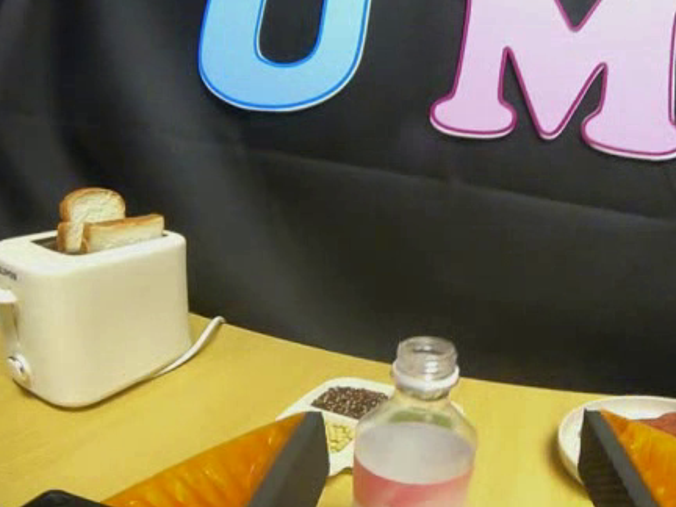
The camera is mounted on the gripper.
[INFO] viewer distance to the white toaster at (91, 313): 0.45m
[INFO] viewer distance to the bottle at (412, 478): 0.19m
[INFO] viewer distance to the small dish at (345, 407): 0.43m
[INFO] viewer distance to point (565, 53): 0.56m
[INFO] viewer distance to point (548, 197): 0.61m
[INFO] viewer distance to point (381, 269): 0.71m
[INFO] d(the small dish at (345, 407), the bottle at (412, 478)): 0.25m
